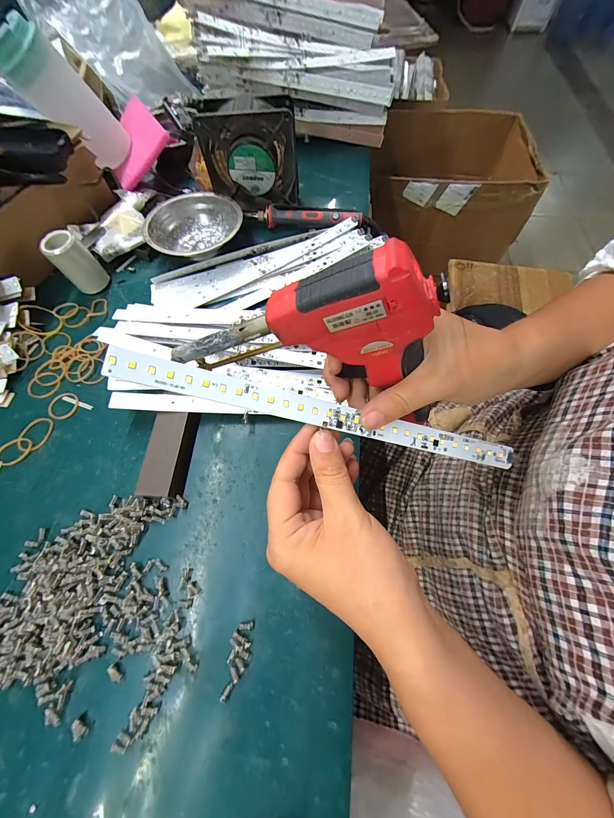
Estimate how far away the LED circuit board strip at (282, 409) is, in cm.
19.8
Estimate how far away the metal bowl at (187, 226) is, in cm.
40.5
